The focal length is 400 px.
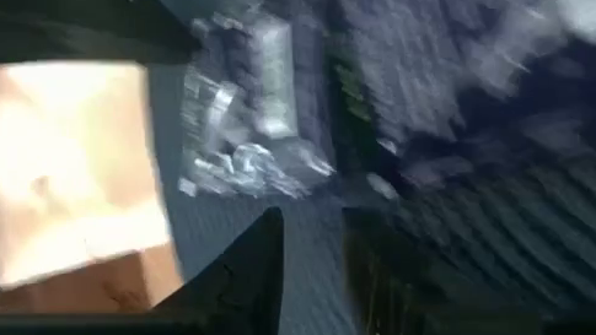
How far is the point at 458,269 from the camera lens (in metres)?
0.097

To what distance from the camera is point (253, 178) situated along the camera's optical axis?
0.139 m

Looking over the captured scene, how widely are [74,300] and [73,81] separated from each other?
0.426 ft

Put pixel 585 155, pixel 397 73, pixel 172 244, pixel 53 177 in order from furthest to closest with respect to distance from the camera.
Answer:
pixel 53 177, pixel 172 244, pixel 397 73, pixel 585 155

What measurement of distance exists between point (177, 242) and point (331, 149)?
0.317 ft

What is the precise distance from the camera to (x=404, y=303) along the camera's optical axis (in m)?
0.070

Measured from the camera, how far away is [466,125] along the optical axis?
0.301 ft

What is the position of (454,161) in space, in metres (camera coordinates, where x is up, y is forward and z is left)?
(0.001, 0.095, -0.036)

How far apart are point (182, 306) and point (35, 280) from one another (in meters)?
0.151

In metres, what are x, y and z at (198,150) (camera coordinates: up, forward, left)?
(0.007, 0.157, 0.040)

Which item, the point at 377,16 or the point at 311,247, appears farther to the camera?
the point at 311,247

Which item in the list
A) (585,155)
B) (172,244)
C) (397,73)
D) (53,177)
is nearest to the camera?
(585,155)

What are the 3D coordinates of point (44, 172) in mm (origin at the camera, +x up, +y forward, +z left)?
(-4, 286, 187)

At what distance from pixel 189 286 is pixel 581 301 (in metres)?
0.076

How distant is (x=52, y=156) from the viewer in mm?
273

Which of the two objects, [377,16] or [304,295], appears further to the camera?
[304,295]

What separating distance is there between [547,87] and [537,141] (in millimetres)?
11

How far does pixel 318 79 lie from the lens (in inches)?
4.55

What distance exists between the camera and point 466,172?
9.3 centimetres

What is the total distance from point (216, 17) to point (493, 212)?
0.108 m

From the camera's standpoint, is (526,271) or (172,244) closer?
(526,271)

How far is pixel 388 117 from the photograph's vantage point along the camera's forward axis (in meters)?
0.103

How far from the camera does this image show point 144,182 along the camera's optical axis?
0.191 m
